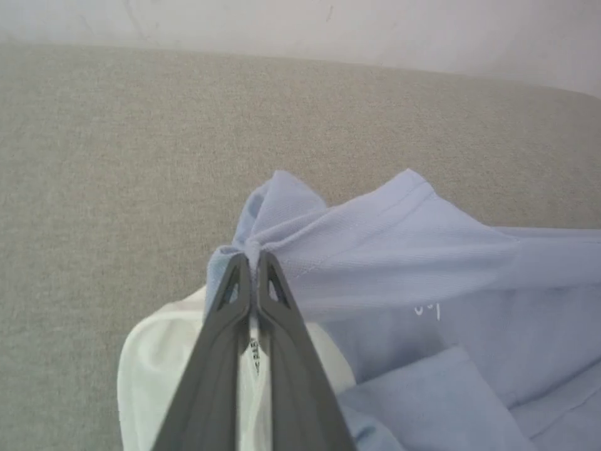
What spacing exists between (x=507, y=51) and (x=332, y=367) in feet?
2.16

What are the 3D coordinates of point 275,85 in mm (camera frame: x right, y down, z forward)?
(-25, -138, 302)

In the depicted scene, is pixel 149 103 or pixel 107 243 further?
pixel 149 103

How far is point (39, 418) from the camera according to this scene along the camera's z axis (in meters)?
0.13

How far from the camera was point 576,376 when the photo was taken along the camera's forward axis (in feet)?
0.72

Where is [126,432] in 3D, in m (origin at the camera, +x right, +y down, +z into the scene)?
(-0.082, 0.098, 0.137)

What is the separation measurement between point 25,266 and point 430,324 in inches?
9.63

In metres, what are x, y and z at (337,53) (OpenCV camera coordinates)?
(0.057, -0.270, 0.490)

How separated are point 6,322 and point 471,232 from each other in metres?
0.26

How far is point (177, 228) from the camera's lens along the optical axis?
0.636 feet

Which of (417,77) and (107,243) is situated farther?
(417,77)

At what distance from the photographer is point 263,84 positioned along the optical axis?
0.981 feet

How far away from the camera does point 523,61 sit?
1.970ft

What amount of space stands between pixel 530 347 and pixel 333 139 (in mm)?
206

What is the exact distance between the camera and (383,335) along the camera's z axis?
0.19m

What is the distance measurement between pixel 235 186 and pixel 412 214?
0.12 m

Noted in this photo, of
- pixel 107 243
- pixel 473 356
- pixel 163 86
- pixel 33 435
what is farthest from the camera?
pixel 163 86

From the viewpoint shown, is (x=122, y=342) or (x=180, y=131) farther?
(x=180, y=131)

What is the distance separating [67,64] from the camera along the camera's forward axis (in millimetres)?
252

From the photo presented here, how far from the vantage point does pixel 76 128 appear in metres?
0.21

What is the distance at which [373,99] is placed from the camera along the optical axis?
33.1cm

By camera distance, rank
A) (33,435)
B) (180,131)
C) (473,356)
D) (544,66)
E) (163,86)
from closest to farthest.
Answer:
(33,435)
(473,356)
(180,131)
(163,86)
(544,66)

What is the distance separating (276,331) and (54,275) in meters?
0.16
